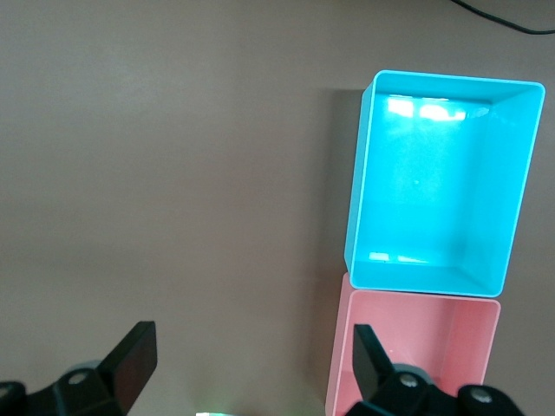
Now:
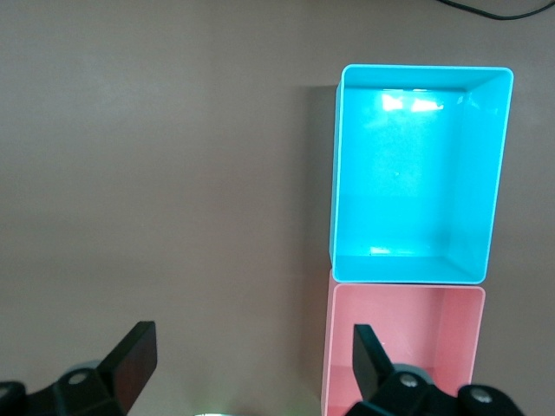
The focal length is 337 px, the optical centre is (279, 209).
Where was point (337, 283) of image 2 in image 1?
[354, 289]
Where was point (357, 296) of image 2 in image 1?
[369, 303]
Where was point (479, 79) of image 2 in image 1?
[509, 92]
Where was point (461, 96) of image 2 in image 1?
[487, 108]
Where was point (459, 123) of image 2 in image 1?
[482, 135]
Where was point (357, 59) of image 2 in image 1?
[386, 65]
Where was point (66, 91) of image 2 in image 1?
[88, 78]
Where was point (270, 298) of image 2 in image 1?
[281, 300]
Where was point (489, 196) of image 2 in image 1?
[511, 210]
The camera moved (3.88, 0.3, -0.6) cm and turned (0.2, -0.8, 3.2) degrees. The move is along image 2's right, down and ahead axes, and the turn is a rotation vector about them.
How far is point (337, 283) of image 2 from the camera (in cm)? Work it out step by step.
Match in image 1: (354, 289)
Lens distortion: small
Corrected for the turn = (354, 289) rotated by (-0.2, 0.8, -3.2) degrees = (363, 286)
Disparity in x = 363 − 337 = 26 px
Pixels from centre = 363 − 279 = 84 px
Depth = (focal length × move right − pixels from centre × move ahead) / disparity = (337 × 3.88 − 84 × (-0.6)) / 26 = (1307.56 − (-50.4)) / 26 = 1357.96 / 26 = 52.2 cm
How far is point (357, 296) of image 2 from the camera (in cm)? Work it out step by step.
Match in image 1: (369, 303)
Lens distortion: small
Corrected for the turn = (369, 303) rotated by (-0.2, 0.8, -3.2) degrees = (379, 299)
Disparity in x = 379 − 357 = 22 px
Pixels from centre = 379 − 279 = 100 px
Depth = (focal length × move right − pixels from centre × move ahead) / disparity = (337 × 3.88 − 100 × (-0.6)) / 22 = (1307.56 − (-60)) / 22 = 1367.56 / 22 = 62.2 cm
